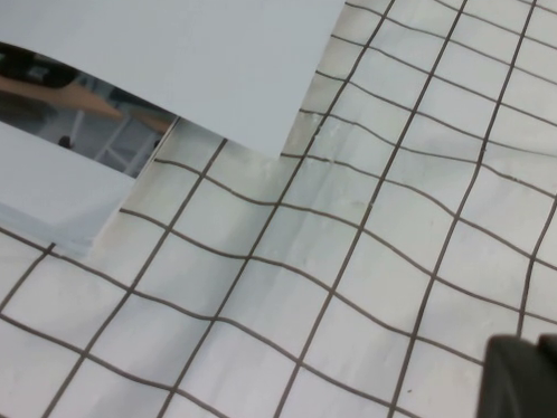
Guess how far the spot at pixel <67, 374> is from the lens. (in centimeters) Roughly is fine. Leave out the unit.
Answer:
30
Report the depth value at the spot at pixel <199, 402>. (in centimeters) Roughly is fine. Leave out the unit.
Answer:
31
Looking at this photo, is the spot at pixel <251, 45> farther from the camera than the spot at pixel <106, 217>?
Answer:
Yes
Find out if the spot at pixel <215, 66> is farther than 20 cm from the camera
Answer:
Yes
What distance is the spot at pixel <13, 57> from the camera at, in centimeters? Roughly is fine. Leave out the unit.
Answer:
40
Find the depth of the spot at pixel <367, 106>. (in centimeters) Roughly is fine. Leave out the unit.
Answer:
43
